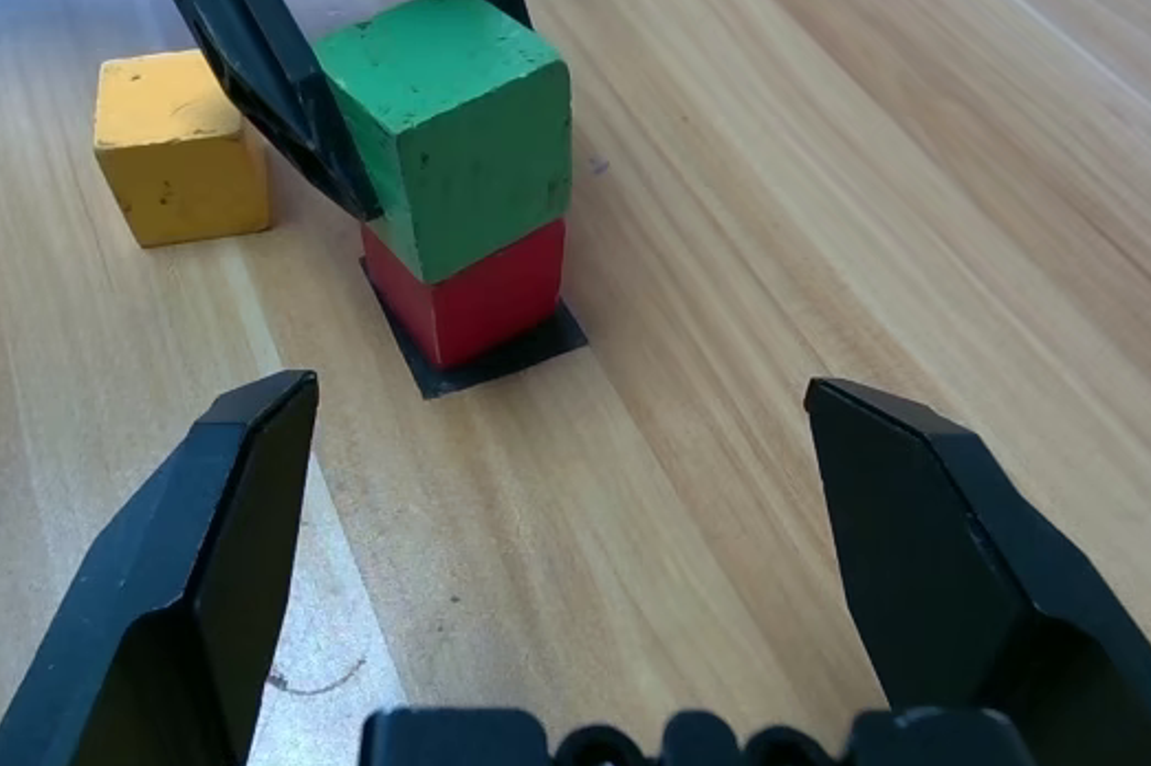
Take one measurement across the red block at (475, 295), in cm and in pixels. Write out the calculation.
Physical size ~ 4.9 cm
Edge pixels: (383, 298), (557, 293)
Apparent size = sqrt((557 - 383)**2 + (298 - 293)**2) = 174 px
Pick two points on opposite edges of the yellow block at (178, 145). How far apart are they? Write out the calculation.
Physical size ~ 5.4 cm
Edge pixels: (166, 55), (192, 238)
Apparent size = sqrt((192 - 166)**2 + (238 - 55)**2) = 185 px
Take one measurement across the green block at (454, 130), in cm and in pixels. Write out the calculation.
Physical size ~ 4.6 cm
Edge pixels: (363, 161), (569, 92)
Apparent size = sqrt((569 - 363)**2 + (161 - 92)**2) = 217 px
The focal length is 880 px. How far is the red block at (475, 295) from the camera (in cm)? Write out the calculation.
Distance = focal length * physical size / apparent size = 880 * 4.9 / 174 = 24.8 cm
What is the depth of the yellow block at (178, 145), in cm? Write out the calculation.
Distance = focal length * physical size / apparent size = 880 * 5.4 / 185 = 25.7 cm
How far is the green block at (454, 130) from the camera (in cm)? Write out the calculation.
Distance = focal length * physical size / apparent size = 880 * 4.6 / 217 = 18.7 cm
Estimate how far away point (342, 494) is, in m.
0.222
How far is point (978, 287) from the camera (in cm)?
25.4
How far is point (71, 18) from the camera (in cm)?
32.7
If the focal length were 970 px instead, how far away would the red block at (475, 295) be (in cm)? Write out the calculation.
Distance = focal length * physical size / apparent size = 970 * 4.9 / 174 = 27.3 cm
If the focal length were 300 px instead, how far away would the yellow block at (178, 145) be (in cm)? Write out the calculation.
Distance = focal length * physical size / apparent size = 300 * 5.4 / 185 = 8.8 cm
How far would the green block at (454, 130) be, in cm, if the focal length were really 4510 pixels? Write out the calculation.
Distance = focal length * physical size / apparent size = 4510 * 4.6 / 217 = 95.6 cm
